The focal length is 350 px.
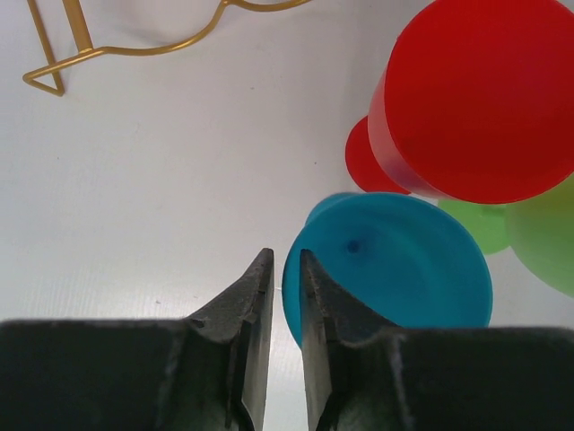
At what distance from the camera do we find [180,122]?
1.003ft

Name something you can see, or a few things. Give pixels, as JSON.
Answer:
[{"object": "red glass", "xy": [475, 98]}, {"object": "green glass", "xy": [538, 233]}, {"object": "blue glass", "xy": [395, 265]}]

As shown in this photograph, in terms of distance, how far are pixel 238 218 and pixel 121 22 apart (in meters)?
0.199

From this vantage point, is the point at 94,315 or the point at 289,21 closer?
the point at 289,21

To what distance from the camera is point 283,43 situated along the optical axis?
29.8cm

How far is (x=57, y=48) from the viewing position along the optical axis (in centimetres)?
30.6

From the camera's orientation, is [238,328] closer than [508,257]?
Yes

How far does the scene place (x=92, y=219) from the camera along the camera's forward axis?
12.39 inches

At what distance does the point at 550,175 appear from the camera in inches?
5.33

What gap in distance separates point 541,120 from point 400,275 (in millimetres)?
95

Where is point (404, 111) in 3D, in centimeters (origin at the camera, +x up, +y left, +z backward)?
(4.1, -4.5, -13.7)

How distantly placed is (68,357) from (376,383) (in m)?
0.032

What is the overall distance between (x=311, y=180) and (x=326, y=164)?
0.73 inches

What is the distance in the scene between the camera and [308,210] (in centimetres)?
30.6

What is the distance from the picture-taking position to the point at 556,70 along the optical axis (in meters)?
0.137

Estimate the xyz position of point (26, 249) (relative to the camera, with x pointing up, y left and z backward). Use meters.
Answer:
(-0.031, 0.243, -0.319)

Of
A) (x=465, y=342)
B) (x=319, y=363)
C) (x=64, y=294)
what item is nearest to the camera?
(x=465, y=342)

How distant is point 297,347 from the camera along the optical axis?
313 mm
